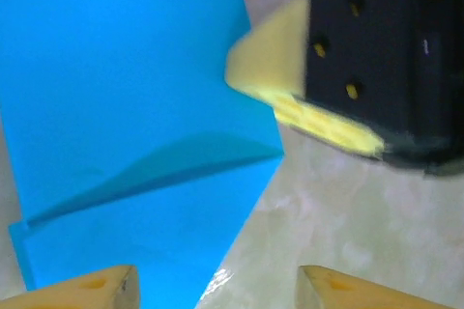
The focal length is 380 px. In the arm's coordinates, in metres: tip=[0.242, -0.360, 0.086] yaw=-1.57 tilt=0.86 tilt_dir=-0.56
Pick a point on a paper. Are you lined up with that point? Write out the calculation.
Paper: at (145, 161)
Going straight down, the gripper lands at: (149, 245)
Offset right in the image: about -0.002 m
Offset up in the image: about 0.030 m
Image right, in the arm's axes = (cos(yaw), sin(yaw)) = (cos(-1.57), sin(-1.57)) = (0.001, -1.000)
Image up, in the arm's axes = (-sin(yaw), cos(yaw)) = (1.000, 0.001)
Move = offset right * image right + offset up * image up = -0.002 * (0.001, -1.000) + 0.030 * (1.000, 0.001) = (0.030, 0.002) m
Goal = tip + move = (0.242, -0.360) + (0.030, 0.002) = (0.272, -0.358) m
Length of the move = sqrt(0.030^2 + 0.002^2) = 0.030 m
Lined up (within 0.02 m)? 0.030 >= 0.02, so no
